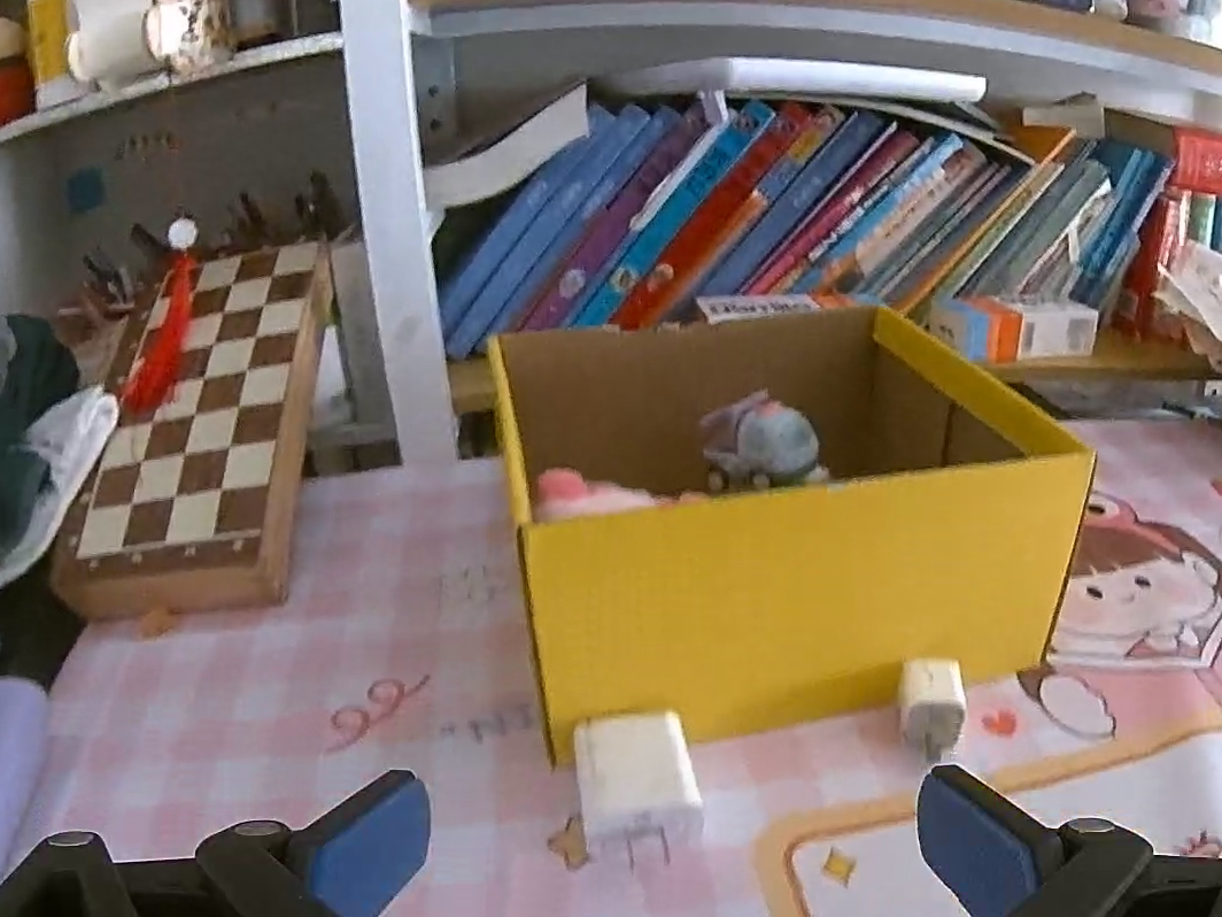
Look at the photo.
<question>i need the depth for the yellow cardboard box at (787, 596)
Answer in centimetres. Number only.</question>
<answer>32.5</answer>
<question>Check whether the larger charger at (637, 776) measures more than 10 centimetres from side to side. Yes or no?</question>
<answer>no</answer>
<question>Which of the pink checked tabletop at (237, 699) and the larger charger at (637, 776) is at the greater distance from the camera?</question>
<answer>pink checked tabletop</answer>
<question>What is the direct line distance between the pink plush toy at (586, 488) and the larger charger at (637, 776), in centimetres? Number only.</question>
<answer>12.7</answer>
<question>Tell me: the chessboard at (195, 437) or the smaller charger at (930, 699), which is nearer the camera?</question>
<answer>smaller charger</answer>
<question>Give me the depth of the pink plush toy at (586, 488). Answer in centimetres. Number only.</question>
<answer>36.7</answer>
